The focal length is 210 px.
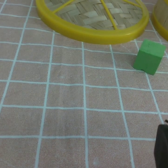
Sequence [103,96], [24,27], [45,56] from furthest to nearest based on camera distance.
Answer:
[24,27] → [45,56] → [103,96]

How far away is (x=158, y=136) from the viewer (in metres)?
0.112

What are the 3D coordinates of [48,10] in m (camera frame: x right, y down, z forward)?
(-0.062, -0.128, 0.371)

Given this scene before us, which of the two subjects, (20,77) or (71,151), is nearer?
(71,151)

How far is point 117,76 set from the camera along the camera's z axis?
1.004ft

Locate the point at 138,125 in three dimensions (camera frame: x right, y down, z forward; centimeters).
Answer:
(6.5, 4.9, 25.1)

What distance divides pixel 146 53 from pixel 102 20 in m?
0.109

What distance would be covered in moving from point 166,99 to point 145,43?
9.0 centimetres

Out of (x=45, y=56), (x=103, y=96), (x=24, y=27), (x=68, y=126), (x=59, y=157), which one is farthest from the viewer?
(x=24, y=27)

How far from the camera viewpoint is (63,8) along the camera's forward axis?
37.2cm

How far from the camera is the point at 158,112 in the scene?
26.9 cm

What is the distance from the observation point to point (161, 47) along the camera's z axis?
312mm

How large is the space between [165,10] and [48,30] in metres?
0.217

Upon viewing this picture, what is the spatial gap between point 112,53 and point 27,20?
159 millimetres

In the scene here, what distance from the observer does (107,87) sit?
0.941ft

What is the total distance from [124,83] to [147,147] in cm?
9.8

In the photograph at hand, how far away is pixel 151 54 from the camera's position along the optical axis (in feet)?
0.979

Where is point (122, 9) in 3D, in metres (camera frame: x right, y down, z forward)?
(0.072, -0.140, 0.395)

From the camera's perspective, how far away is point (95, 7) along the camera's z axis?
0.378m

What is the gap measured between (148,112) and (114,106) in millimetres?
46

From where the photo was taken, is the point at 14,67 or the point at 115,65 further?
the point at 115,65

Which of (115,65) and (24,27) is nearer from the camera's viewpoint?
(115,65)

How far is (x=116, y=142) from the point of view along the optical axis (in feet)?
0.757
